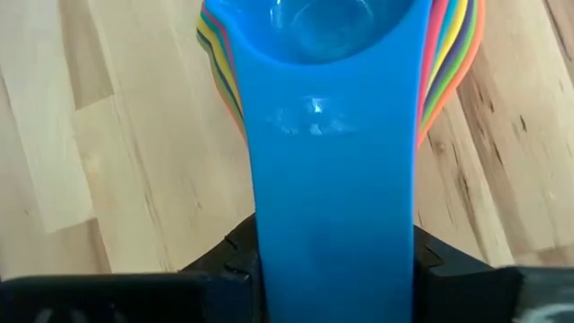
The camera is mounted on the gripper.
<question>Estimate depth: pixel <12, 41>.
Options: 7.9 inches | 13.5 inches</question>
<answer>7.9 inches</answer>
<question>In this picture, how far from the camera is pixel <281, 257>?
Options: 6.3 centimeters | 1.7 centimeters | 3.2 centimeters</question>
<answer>6.3 centimeters</answer>
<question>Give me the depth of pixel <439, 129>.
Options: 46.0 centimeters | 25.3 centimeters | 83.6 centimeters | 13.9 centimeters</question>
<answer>13.9 centimeters</answer>
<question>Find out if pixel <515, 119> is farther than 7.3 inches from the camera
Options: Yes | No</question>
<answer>No</answer>
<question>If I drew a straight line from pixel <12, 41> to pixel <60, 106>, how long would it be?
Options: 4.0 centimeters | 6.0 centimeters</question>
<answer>6.0 centimeters</answer>
